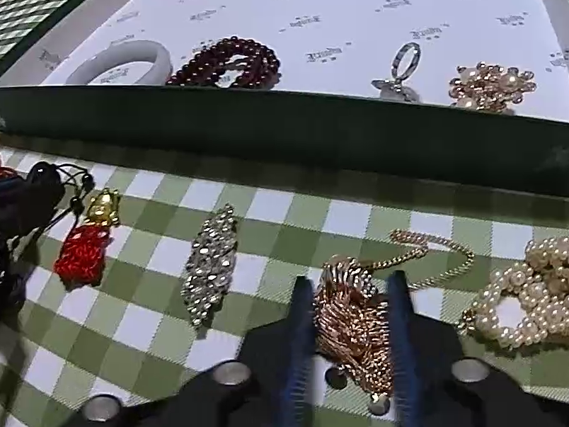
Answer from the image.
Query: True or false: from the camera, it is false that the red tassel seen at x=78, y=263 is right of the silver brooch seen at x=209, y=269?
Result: true
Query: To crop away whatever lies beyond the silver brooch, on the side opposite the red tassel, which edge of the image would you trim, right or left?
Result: right
